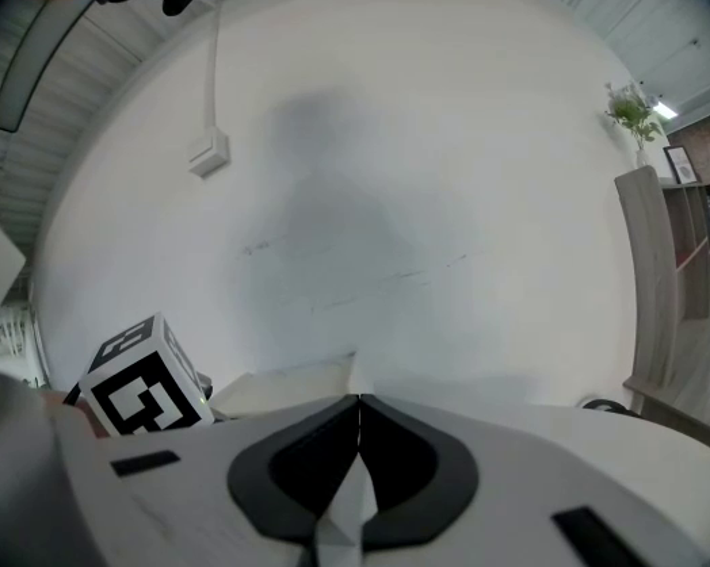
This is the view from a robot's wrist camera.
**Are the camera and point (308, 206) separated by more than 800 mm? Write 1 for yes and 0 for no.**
0

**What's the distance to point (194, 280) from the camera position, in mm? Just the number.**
398

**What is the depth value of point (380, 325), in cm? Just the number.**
35.8

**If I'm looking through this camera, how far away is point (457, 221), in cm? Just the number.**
33.8

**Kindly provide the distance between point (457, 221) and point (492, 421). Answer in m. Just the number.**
0.407

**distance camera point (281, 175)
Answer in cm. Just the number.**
36.7

